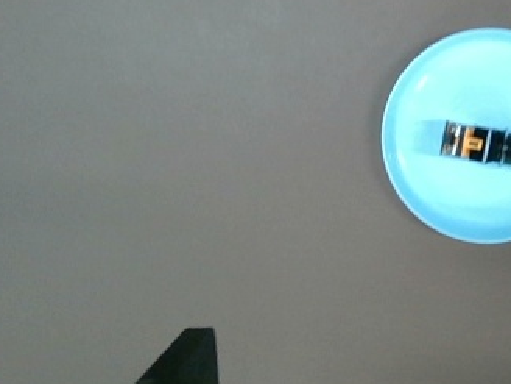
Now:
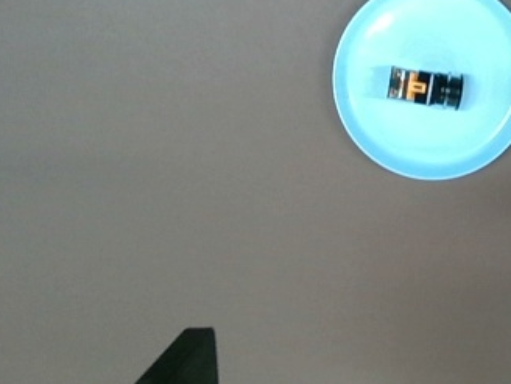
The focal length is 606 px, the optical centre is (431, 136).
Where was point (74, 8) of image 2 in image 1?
[111, 53]
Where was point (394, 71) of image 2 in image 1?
[449, 125]
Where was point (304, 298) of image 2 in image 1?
[340, 370]
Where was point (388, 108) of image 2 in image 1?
[440, 165]
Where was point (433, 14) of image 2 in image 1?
[489, 67]
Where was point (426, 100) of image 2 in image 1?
[482, 158]
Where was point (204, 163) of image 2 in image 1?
[239, 219]
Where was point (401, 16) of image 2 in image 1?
[455, 68]
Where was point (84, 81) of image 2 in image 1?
[117, 129]
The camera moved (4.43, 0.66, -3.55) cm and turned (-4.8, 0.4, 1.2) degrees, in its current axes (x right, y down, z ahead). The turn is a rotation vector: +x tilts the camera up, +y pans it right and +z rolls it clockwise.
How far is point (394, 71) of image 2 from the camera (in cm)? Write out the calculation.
Match in image 1: (449, 125)
Lens distortion: small
Without the rotation = (449, 125) rotated by (4.8, -0.4, -1.2) degrees = (444, 74)
Disparity in x = 444 - 394 = 50 px
Pixels from centre = 444 - 431 = 13 px
Depth = (focal length * move right - pixels from centre * move ahead) / disparity = (606 * 4.43 - 13 * (-3.55)) / 50 = (2684.58 - (-46.15)) / 50 = 2730.73 / 50 = 54.6 cm
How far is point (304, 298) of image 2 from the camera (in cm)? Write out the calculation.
Match in image 1: (340, 370)
Lens distortion: small
Without the rotation = (340, 370) rotated by (4.8, -0.4, -1.2) degrees = (343, 315)
Disparity in x = 343 - 304 = 39 px
Pixels from centre = 343 - 431 = -88 px
Depth = (focal length * move right - pixels from centre * move ahead) / disparity = (606 * 4.43 - (-88) * (-3.55)) / 39 = (2684.58 - 312.4) / 39 = 2372.18 / 39 = 60.8 cm
